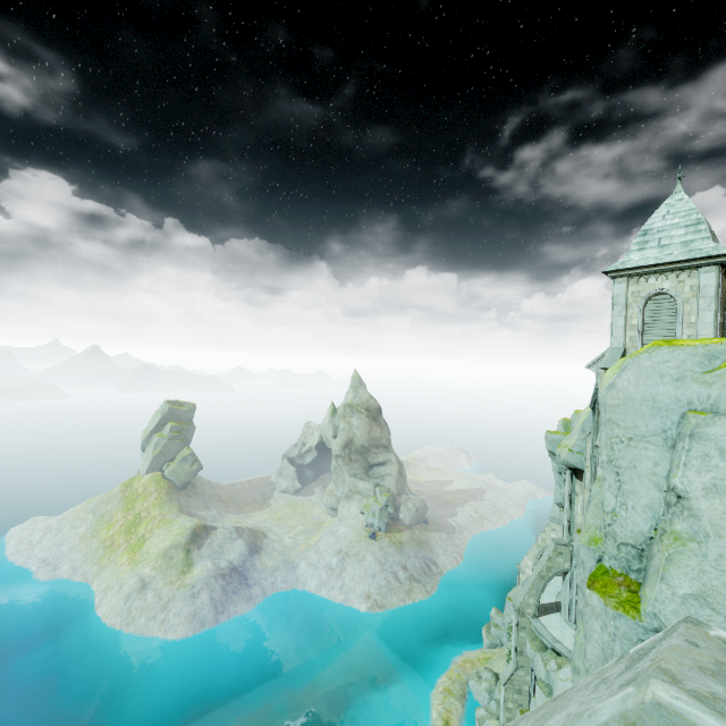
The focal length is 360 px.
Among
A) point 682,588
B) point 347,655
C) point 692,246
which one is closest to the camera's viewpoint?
point 682,588

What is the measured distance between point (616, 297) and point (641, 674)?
26.3m

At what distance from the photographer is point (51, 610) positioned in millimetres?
53469

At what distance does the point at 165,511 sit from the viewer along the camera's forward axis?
64938 millimetres

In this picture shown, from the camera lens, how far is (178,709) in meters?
40.6

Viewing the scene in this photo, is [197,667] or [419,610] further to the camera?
[419,610]

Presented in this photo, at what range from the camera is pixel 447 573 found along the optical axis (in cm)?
6303

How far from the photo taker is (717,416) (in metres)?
5.06

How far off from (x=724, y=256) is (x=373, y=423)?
6212 cm

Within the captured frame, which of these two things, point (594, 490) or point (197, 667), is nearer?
point (594, 490)

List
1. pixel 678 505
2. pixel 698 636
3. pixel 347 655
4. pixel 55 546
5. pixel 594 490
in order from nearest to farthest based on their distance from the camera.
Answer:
pixel 698 636 < pixel 678 505 < pixel 594 490 < pixel 347 655 < pixel 55 546

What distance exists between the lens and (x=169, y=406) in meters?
76.2

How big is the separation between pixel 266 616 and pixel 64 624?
29065 millimetres

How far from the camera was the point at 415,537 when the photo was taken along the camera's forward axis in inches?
2596

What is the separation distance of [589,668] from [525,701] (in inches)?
1387

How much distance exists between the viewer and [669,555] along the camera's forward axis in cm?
529

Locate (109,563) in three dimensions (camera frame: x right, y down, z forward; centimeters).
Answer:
(-4060, 3206, 5812)

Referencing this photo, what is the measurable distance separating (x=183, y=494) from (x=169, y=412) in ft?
55.8

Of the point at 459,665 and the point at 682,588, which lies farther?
the point at 459,665

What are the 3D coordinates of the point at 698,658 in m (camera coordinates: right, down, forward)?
(1.78, 1.57, 1.93)

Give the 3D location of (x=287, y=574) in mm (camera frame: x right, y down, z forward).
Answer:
(-12190, 34186, 58656)

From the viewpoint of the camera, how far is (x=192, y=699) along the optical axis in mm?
41781

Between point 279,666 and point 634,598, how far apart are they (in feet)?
183
